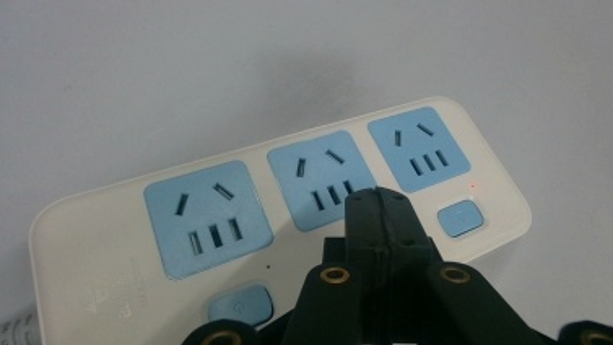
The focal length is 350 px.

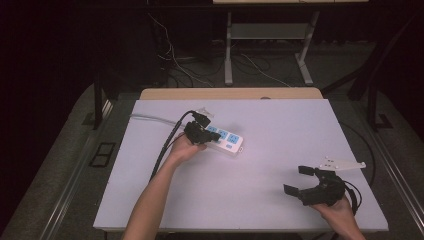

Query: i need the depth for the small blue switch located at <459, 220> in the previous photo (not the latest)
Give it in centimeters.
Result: 13.2 centimeters
